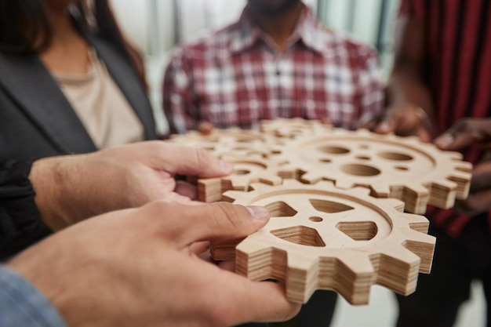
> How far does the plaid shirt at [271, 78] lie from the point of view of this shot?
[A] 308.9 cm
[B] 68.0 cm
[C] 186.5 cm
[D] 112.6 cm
D
